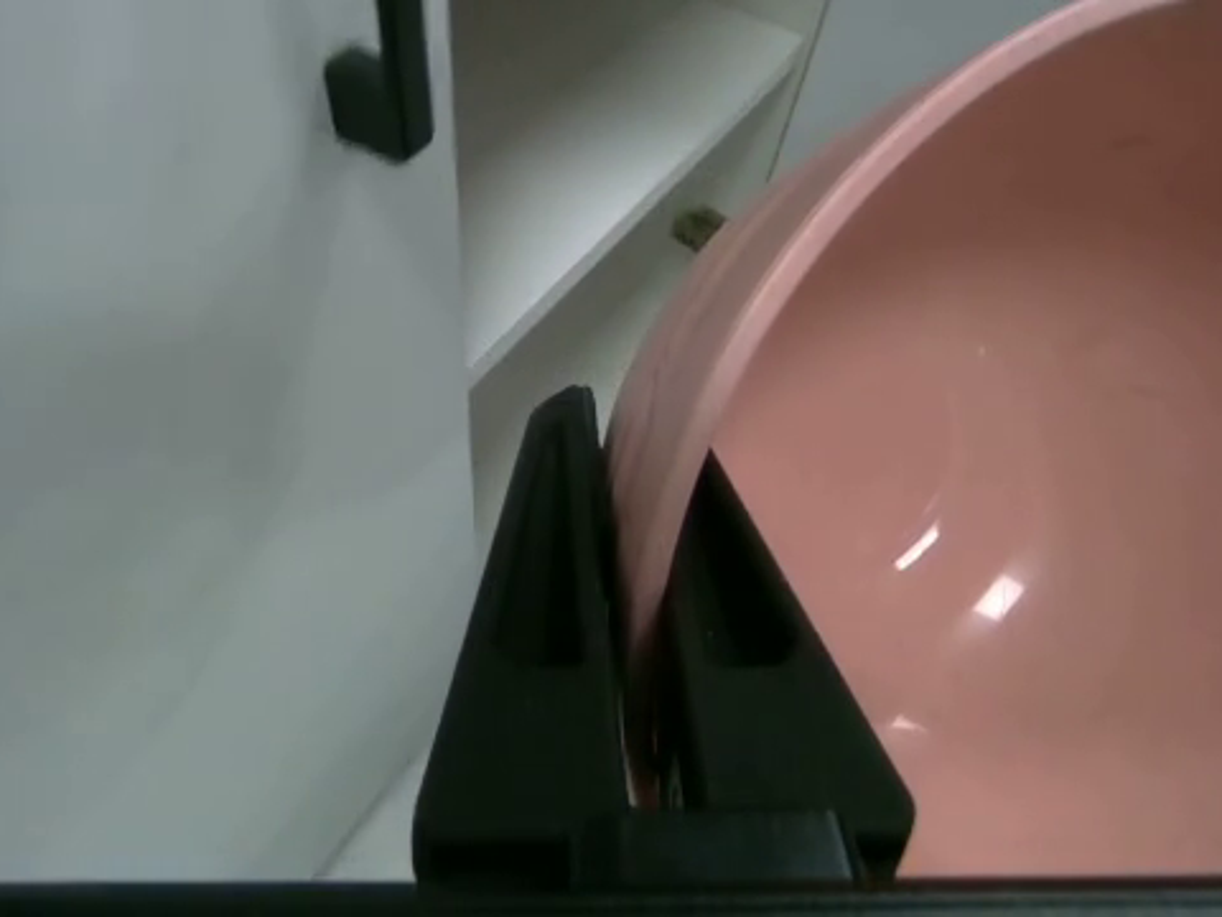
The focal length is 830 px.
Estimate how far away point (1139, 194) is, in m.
0.123
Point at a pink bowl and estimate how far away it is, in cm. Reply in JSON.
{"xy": [1004, 355], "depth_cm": 14.5}
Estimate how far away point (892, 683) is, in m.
0.154
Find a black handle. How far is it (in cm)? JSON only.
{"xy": [378, 85], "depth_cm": 17.1}
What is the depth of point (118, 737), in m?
0.232
